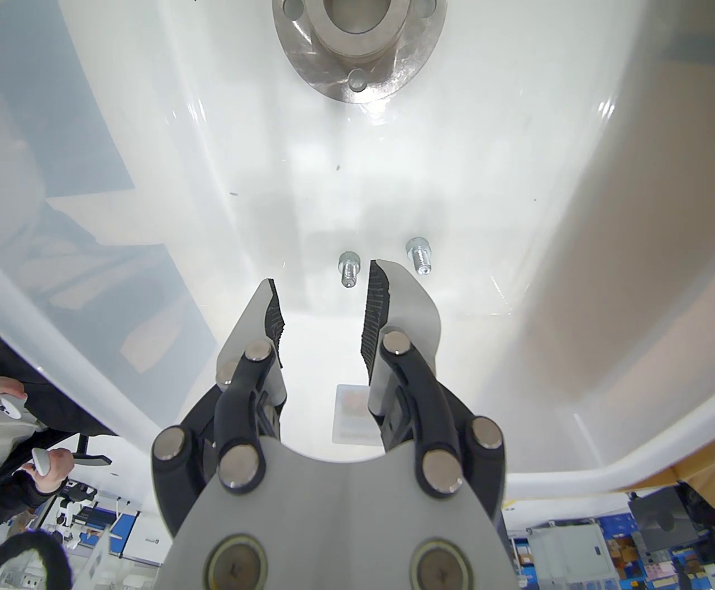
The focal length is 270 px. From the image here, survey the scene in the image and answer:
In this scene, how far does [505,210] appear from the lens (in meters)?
0.128

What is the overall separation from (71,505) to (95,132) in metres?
6.816

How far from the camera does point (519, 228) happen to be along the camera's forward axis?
133mm

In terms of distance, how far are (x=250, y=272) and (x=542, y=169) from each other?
163mm

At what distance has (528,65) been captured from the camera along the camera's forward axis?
0.091m

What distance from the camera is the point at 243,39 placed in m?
0.095

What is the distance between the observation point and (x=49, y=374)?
0.063 metres

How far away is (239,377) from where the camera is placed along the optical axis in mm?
78

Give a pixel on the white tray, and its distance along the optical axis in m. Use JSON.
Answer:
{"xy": [557, 223], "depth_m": 0.128}

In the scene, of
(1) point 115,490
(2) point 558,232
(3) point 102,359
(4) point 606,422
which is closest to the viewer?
(3) point 102,359

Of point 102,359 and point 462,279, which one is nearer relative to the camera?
point 102,359

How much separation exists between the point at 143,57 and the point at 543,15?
5.91 inches

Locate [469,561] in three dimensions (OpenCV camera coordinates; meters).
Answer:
(0.022, 0.050, 0.044)

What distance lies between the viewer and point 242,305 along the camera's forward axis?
185 mm

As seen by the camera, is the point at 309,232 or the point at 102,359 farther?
the point at 309,232

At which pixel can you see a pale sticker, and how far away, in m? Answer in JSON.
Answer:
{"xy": [353, 412], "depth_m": 0.135}

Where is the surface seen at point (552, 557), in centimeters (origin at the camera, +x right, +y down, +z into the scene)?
(319.2, 419.9, 358.5)

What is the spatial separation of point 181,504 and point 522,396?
156mm

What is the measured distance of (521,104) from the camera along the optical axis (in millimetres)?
99
